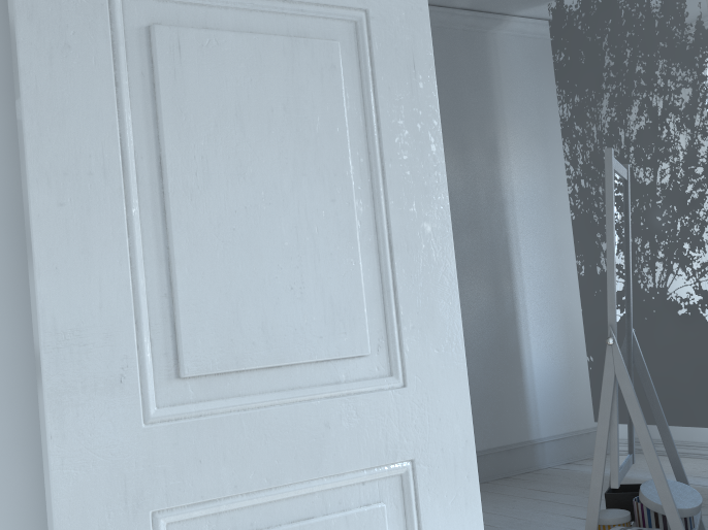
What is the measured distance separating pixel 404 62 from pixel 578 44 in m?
4.18

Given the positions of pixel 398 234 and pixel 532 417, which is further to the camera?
pixel 532 417

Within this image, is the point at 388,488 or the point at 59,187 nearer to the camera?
the point at 59,187

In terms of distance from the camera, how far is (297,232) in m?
1.36

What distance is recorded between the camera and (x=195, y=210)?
1.28 meters

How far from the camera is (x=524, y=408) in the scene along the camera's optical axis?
18.2 feet

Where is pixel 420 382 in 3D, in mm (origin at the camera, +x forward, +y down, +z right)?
(1443, 185, 105)

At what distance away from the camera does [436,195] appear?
1.50 metres

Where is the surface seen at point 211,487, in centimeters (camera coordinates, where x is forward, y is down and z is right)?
(125, 30, -19)

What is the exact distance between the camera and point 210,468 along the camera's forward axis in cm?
125

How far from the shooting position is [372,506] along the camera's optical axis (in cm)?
138

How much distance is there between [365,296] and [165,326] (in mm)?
324

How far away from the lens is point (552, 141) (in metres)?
5.92

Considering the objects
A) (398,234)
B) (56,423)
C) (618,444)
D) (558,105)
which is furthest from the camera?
(558,105)

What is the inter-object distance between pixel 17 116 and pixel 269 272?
40 centimetres

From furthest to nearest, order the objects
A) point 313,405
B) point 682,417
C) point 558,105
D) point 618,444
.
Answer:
point 558,105 > point 682,417 > point 618,444 > point 313,405

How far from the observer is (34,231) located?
1.16 metres

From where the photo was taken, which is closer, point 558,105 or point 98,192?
point 98,192

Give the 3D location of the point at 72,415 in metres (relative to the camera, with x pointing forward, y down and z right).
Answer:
(1.16, 0.19, -0.36)

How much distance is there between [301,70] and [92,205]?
0.39m

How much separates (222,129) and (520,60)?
4.84m

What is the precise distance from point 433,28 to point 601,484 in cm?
331

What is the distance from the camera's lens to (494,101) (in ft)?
18.7
